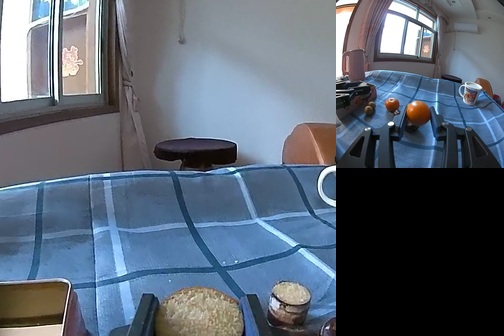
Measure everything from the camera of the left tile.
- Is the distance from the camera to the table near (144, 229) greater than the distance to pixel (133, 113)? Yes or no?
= No.
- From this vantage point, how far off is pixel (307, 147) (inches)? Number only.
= 56.7
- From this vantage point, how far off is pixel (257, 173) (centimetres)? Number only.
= 49.2
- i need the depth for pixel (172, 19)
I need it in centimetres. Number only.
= 251.3
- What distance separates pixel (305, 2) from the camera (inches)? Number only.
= 83.3
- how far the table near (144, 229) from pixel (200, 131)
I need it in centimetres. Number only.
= 233.1
